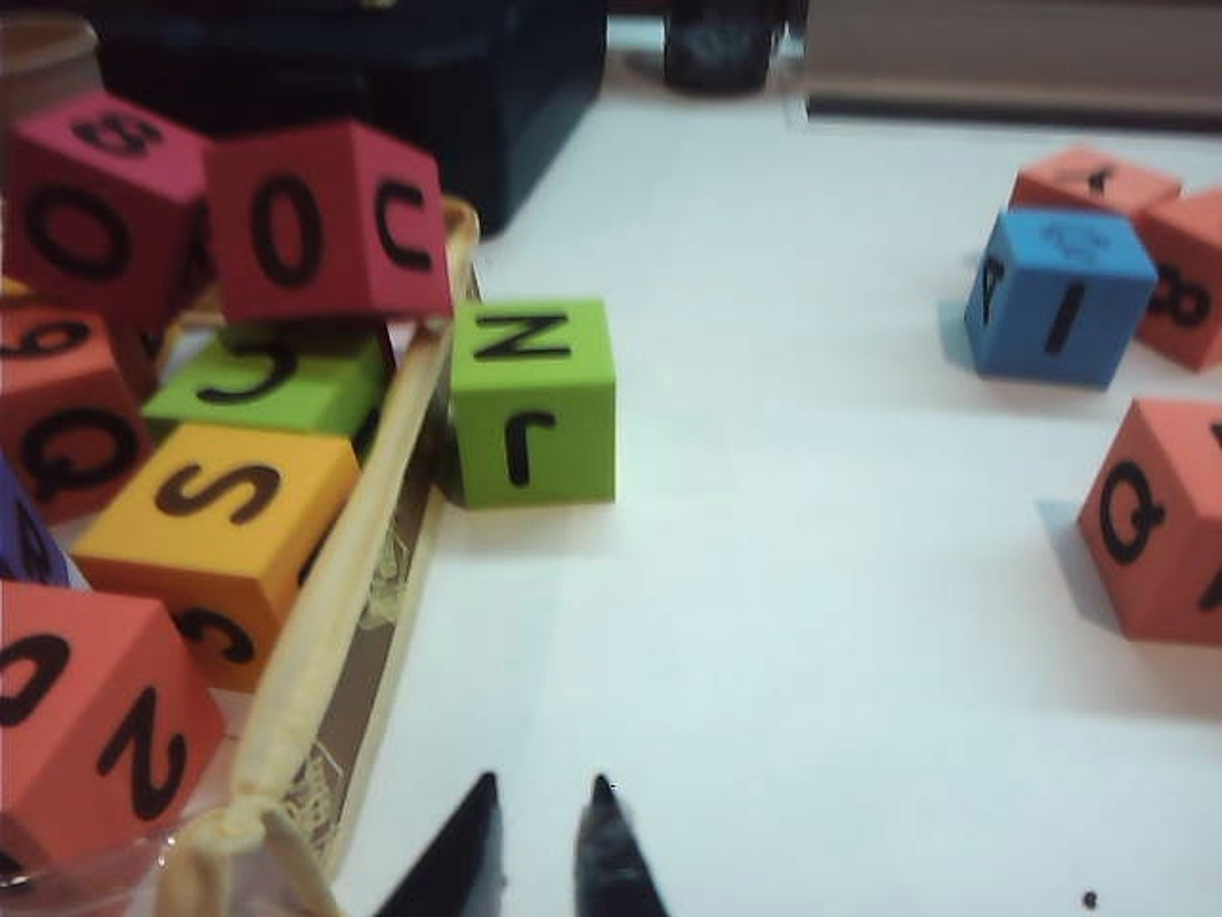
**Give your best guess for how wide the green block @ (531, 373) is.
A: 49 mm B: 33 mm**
A

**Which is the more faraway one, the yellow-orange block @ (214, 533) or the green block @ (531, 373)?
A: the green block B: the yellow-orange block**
A

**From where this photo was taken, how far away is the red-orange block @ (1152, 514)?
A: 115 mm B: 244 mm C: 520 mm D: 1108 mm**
B

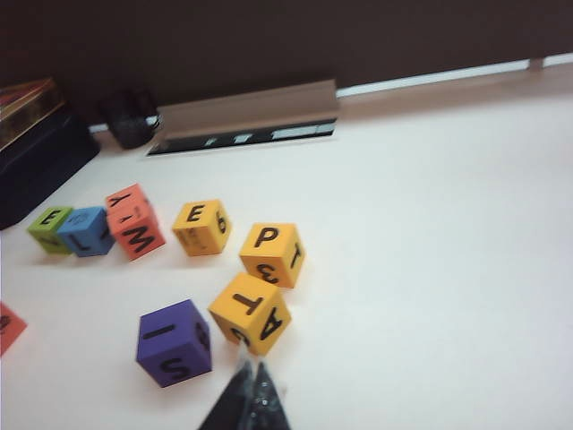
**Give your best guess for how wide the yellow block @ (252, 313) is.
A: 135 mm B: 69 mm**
B

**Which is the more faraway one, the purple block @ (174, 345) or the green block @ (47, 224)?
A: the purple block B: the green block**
B

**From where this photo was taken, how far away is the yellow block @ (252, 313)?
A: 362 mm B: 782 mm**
A

